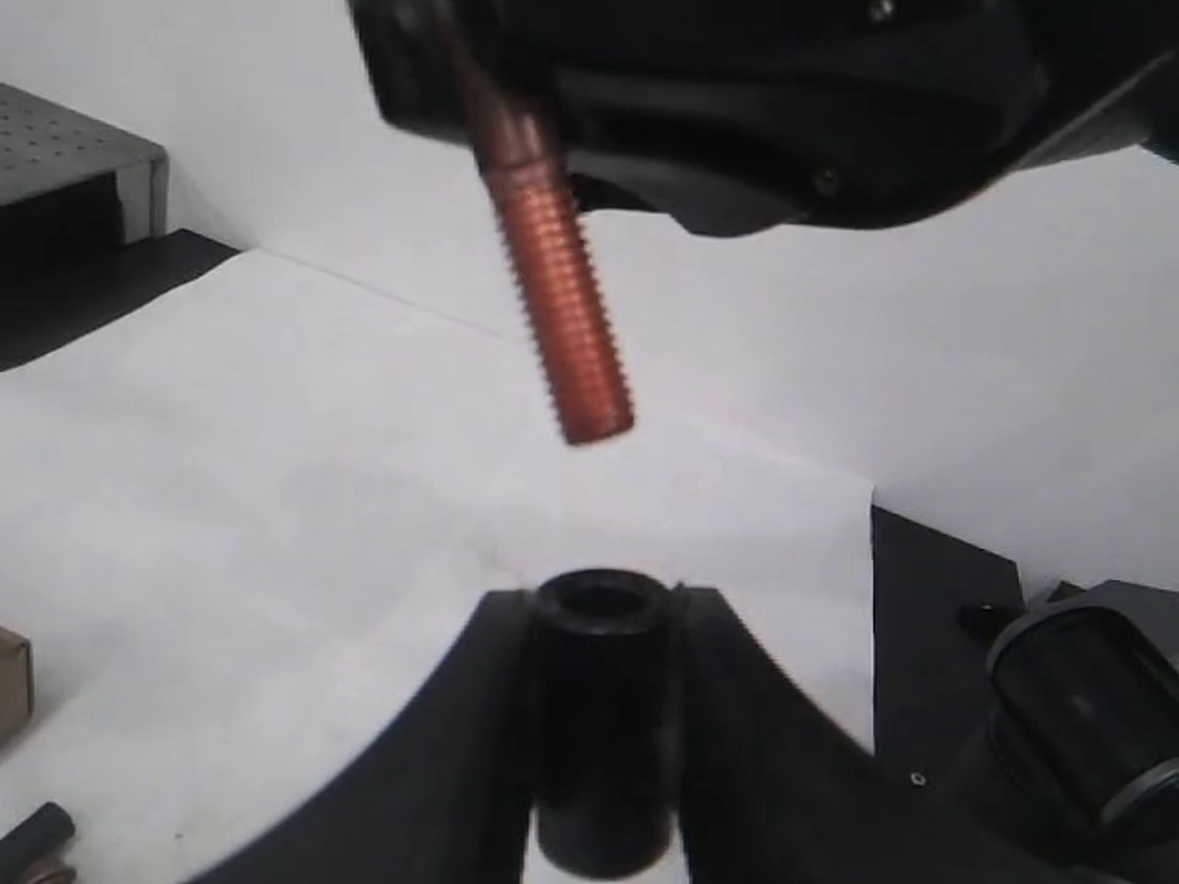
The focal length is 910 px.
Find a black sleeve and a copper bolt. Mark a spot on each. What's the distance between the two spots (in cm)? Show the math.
Black sleeve: pixel (597, 739), depth ≈ 10.3 cm
Copper bolt: pixel (551, 277), depth ≈ 10.3 cm
Gap in the image plane ≈ 5.2 cm
Depth gap = 10.3 − 10.3 = 0.0 cm
Total distance = √(gap in the image plane² + depth gap²) = √(5.2² + 0.0²) = 5.2 cm
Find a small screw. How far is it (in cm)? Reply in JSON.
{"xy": [824, 181], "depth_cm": 14.0}
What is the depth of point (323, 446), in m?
0.61
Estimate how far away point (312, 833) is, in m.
0.07
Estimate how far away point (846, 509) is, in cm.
72.3
